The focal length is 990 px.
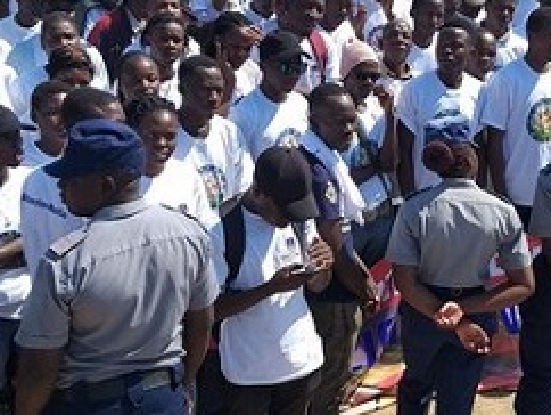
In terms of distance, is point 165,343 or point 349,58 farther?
point 349,58

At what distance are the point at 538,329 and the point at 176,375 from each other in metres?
1.73

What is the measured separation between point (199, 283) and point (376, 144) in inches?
84.6

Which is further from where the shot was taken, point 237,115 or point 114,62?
point 114,62

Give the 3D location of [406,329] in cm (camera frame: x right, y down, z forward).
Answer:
(54, 51, 407)

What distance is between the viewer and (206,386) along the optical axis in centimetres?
410

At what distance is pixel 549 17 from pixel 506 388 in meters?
2.01

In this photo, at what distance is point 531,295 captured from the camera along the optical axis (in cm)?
405

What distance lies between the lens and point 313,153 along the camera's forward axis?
3.95 meters

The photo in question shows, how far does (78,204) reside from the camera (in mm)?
3017

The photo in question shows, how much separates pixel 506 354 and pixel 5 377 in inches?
107

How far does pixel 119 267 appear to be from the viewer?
9.76 ft

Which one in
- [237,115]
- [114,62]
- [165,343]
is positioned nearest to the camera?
[165,343]

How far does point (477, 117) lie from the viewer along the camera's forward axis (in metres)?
5.26

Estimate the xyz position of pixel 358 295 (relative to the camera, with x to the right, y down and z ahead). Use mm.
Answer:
(337, 353, 3971)

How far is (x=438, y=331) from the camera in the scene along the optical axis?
3950 millimetres

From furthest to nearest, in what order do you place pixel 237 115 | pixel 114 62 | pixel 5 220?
pixel 114 62 → pixel 237 115 → pixel 5 220

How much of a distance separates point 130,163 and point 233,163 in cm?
147

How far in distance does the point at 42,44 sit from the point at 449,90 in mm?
2302

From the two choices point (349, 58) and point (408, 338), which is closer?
point (408, 338)

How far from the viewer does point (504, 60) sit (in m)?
6.58

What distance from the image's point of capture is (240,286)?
3592 mm

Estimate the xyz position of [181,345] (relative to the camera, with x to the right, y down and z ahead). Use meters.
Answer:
(-0.30, 0.45, 3.27)
